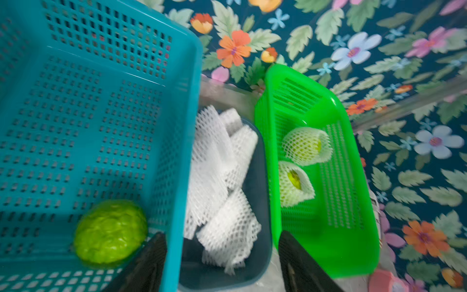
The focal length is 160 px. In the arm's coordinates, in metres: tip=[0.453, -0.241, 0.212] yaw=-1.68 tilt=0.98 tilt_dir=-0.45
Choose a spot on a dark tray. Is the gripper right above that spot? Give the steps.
Dark tray: at (263, 177)
Where the gripper would land: (169, 232)
Error right in the picture: about 0.134 m
Error up in the picture: about 0.081 m
Picture right, in the arm's axes = (cos(yaw), sin(yaw)) = (cos(-1.68), sin(-1.68)) = (-0.109, -0.994)
Picture up, in the arm's axes = (-sin(yaw), cos(yaw)) = (0.994, -0.109)
Move = error right * picture right + error up * picture up = 0.134 * (-0.109, -0.994) + 0.081 * (0.994, -0.109) = (0.066, -0.142) m
Target = tip + move = (0.453, -0.241) + (0.066, -0.142) = (0.519, -0.383) m
Length of the move = sqrt(0.066^2 + (-0.142)^2) = 0.157 m
Lined up (within 0.02 m)? 0.157 >= 0.02, so no
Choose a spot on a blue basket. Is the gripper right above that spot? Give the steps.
Blue basket: at (76, 101)
Where the gripper would land: (169, 232)
Error right in the picture: about -0.161 m
Error up in the picture: about 0.168 m
Picture right, in the arm's axes = (cos(yaw), sin(yaw)) = (cos(-1.68), sin(-1.68)) = (-0.109, -0.994)
Picture up, in the arm's axes = (-sin(yaw), cos(yaw)) = (0.994, -0.109)
Move = error right * picture right + error up * picture up = -0.161 * (-0.109, -0.994) + 0.168 * (0.994, -0.109) = (0.185, 0.142) m
Target = tip + move = (0.453, -0.241) + (0.185, 0.142) = (0.638, -0.099) m
Length of the move = sqrt(0.185^2 + 0.142^2) = 0.233 m
Lined up (within 0.02 m)? 0.233 >= 0.02, so no
